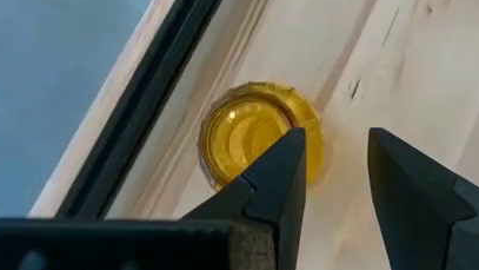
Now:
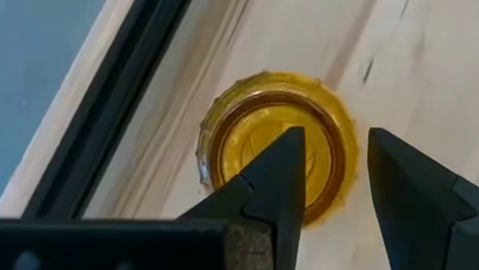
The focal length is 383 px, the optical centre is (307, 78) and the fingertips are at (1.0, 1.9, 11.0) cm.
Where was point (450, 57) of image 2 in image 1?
[427, 77]
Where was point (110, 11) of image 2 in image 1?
[139, 34]
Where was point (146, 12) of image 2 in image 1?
[168, 37]
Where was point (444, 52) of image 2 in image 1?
[422, 73]
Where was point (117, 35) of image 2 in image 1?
[143, 57]
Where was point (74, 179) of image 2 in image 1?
[101, 182]
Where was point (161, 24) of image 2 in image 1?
[181, 47]
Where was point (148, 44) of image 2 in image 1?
[169, 64]
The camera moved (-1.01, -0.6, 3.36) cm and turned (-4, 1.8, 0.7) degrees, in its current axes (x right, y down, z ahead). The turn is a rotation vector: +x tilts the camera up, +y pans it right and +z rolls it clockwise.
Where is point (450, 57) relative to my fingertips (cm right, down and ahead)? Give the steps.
In image 1: (427, 77)
Lens distortion: small
Corrected for the turn = (427, 77) rotated by (4, -1.8, -0.7) degrees = (414, 49)
Disparity in x = 414 - 450 = -36 px
Pixels from centre = 414 - 307 = 107 px
Depth = (focal length · move right - pixels from centre · move ahead) / disparity = (383 · (-1.01) - 107 · 3.36) / (-36) = (-386.83 - 359.52) / (-36) = -746.35 / (-36) = 20.7 cm
Right of the camera = (x - centre x) · depth / focal length = (450 - 307) · 20.7 / 383 = 7.7 cm
Down from the camera = (y - centre y) · depth / focal length = (57 - 78) · 20.7 / 383 = -1.1 cm
Offset = (right, down, depth) - fingertips = (7.7, -1.1, 20.7) - (1.0, 1.9, 11.0) = (6.7, -3.0, 9.7) cm
Would the fingertips close on that exact spot? no
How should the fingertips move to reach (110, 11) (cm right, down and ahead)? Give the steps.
In image 1: (139, 34)
Lens distortion: small, but the parallax is too slight for a reliable depth
Depth ≈ 19.1 cm
Right of the camera = (x - centre x) · depth / focal length = (110 - 307) · 19.1 / 383 = -9.8 cm
Down from the camera = (y - centre y) · depth / focal length = (11 - 78) · 19.1 / 383 = -3.3 cm
Offset = (right, down, depth) - fingertips = (-9.8, -3.3, 19.1) - (1.0, 1.9, 11.0) = (-10.8, -5.2, 8.1) cm
Would the fingertips close on that exact spot? no
